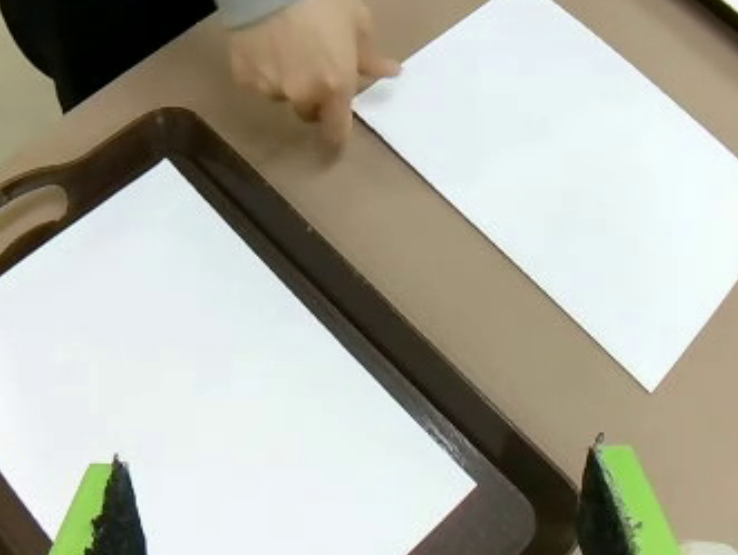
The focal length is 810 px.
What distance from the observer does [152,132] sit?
1.725 feet

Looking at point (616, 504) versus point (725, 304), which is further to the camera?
point (725, 304)

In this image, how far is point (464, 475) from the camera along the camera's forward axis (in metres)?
0.48

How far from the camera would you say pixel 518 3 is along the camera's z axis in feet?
2.10

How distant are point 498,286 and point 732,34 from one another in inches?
14.09

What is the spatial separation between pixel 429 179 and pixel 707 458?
27.4 centimetres

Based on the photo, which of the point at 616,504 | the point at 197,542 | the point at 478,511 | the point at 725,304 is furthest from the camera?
the point at 725,304

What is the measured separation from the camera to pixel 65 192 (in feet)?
1.68

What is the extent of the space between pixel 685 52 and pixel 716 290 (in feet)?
0.73

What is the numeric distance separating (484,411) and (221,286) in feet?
0.59

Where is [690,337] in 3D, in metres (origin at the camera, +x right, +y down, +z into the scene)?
(0.227, 0.044, 0.539)

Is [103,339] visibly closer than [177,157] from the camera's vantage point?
Yes

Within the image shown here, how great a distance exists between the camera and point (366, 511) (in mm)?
463

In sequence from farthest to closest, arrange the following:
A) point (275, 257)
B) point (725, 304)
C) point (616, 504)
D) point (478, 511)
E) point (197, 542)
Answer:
point (725, 304) → point (275, 257) → point (478, 511) → point (197, 542) → point (616, 504)

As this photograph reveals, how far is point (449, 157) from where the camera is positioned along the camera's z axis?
57.1 cm

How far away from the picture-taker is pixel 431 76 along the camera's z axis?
0.60 m

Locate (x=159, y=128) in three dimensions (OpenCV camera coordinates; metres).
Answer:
(-0.142, -0.101, 0.528)

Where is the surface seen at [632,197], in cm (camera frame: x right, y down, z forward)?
(19.7, -5.8, 57.8)

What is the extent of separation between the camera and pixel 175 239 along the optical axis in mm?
513

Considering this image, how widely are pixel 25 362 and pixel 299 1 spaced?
282 millimetres

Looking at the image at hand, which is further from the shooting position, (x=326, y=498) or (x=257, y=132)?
(x=257, y=132)

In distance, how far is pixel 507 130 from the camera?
0.59 metres

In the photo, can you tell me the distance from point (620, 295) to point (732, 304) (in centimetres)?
9.3
